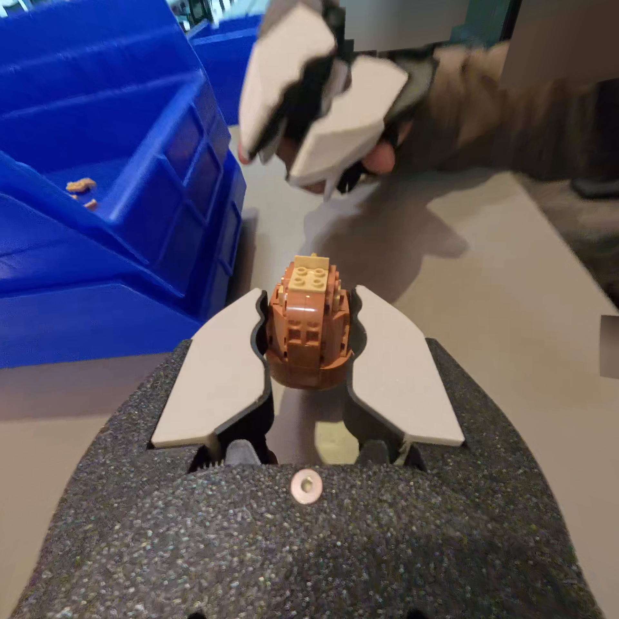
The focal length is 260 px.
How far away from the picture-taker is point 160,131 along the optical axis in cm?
15.8

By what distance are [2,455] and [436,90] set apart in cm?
46.5

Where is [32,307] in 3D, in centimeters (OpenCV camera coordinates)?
(-15.6, -0.1, 14.6)

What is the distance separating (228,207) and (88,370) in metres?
0.188

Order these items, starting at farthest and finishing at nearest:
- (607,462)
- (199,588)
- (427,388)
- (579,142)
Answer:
(579,142)
(607,462)
(427,388)
(199,588)

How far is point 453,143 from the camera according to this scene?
276 millimetres

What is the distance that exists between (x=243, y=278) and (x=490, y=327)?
0.215 metres

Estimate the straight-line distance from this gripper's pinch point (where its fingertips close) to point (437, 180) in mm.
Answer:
256

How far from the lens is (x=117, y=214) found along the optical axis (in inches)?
4.43

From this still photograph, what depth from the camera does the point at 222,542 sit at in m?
0.043

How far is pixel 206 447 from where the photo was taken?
0.062m

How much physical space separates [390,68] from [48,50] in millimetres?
269

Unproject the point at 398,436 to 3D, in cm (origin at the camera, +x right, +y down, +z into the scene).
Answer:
(2.1, 3.1, 6.3)

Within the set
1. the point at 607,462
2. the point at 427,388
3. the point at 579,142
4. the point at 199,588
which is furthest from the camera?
the point at 579,142

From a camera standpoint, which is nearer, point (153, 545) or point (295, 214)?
point (153, 545)

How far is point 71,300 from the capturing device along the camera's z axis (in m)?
0.140

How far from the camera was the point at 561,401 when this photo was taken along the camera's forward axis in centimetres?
16.0

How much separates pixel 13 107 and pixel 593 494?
1.661 ft

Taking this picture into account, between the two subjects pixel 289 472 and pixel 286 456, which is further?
pixel 286 456

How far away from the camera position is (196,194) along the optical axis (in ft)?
0.590

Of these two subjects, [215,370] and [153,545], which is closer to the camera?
[153,545]

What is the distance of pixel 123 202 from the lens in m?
0.117

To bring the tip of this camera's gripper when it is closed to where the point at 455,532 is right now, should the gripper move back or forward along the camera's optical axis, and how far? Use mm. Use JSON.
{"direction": "back", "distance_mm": 100}

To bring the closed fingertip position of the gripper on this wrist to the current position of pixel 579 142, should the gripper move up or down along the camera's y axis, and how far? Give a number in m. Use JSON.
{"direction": "up", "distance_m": 0.160}

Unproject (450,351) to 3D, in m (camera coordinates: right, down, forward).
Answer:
(0.102, 0.030, 0.188)

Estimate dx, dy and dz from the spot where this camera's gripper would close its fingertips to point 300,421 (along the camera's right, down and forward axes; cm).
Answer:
(-0.5, 8.6, 3.2)

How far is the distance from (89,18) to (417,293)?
0.327 metres
